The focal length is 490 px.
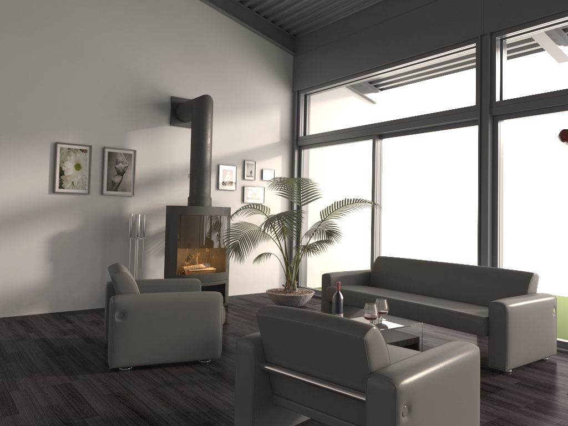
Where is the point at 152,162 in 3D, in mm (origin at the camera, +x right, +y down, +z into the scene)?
(-1680, -405, 6270)

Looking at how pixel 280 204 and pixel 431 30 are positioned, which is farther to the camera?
pixel 280 204

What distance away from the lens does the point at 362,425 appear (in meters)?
2.13

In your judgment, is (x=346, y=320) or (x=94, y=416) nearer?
(x=346, y=320)

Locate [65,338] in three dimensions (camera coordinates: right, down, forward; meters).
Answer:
(-1.97, 1.31, 4.44)

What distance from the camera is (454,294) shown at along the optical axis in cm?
469

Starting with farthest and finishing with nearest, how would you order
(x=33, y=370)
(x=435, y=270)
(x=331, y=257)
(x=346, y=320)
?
(x=331, y=257) → (x=435, y=270) → (x=33, y=370) → (x=346, y=320)

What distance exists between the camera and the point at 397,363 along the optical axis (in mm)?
2083

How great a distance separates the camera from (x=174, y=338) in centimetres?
368

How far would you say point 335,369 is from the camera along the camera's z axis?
7.08 ft

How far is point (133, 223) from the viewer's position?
611 cm

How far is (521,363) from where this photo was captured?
12.4 ft

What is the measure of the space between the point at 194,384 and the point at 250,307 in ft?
9.11

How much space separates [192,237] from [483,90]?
360cm

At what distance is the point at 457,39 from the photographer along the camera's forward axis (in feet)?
17.5

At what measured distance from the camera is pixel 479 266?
4.65 m

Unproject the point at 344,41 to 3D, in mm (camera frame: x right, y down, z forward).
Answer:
(835, -2099, 6758)

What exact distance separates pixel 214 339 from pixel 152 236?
9.09ft

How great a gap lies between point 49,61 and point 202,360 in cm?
387

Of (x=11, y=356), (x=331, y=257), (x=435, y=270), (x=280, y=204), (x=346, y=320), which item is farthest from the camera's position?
(x=331, y=257)

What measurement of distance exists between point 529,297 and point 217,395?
2.57 meters

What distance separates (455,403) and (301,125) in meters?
5.73

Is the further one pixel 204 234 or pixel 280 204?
pixel 280 204
